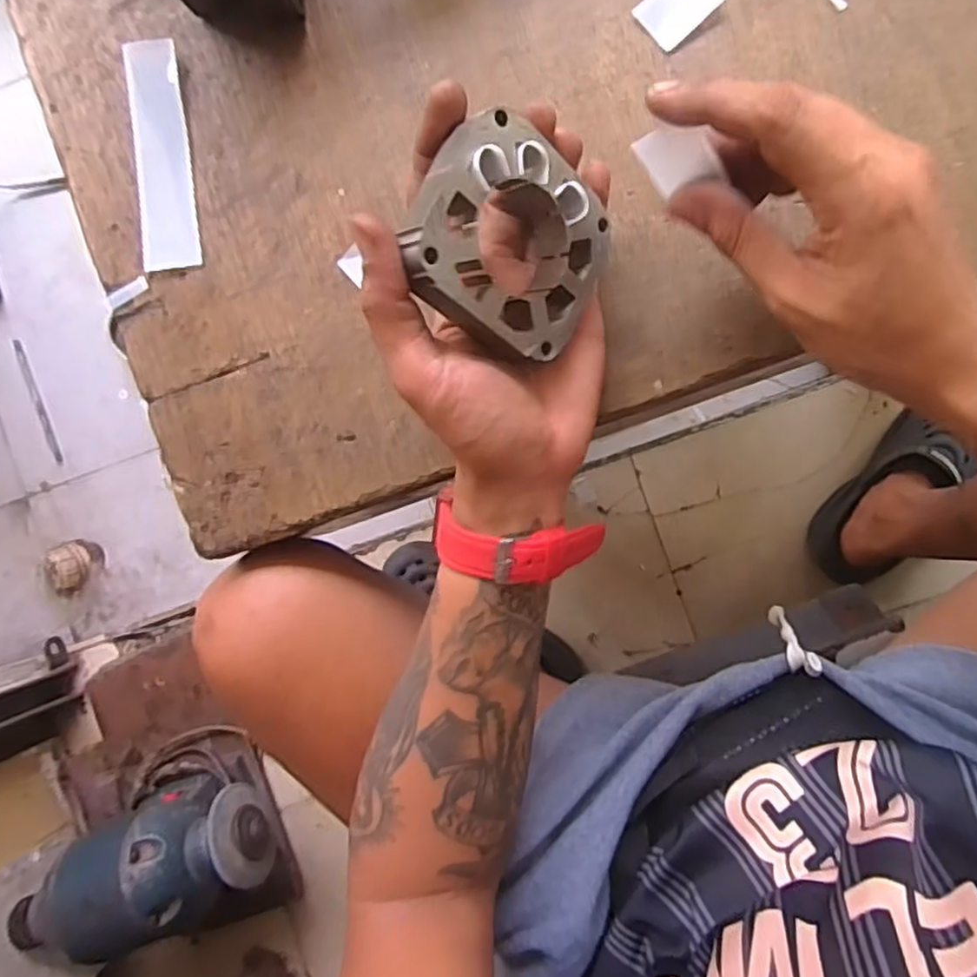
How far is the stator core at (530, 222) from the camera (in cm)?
28.3
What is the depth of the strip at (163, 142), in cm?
35.7
